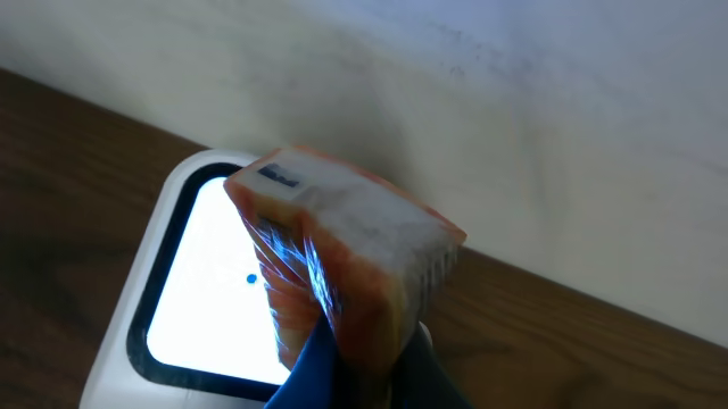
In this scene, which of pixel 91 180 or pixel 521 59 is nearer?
pixel 521 59

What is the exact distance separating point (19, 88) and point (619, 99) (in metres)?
0.335

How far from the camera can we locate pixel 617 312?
1.015 feet

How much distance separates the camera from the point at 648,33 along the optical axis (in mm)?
132

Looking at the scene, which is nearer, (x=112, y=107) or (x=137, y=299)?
(x=137, y=299)

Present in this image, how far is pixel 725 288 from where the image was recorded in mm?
257

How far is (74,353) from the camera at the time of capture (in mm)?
175

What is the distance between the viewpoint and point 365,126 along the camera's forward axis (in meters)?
0.193

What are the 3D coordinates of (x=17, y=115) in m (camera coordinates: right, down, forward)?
(-0.208, -0.053, 0.222)

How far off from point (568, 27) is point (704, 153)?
3.91 inches

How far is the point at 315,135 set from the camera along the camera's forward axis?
20.5 cm

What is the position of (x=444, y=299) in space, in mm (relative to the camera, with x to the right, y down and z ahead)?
(59, 68, 261)

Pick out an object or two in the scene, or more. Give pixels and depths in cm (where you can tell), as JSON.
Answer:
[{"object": "wrapped block", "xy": [340, 245]}, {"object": "white scanner", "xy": [171, 307], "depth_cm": 12.8}]

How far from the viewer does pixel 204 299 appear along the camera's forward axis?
131mm

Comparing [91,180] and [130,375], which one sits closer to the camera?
[130,375]

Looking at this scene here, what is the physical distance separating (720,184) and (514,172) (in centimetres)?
9.7

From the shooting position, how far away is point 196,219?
14.0 centimetres

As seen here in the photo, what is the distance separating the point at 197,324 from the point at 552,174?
0.184 m
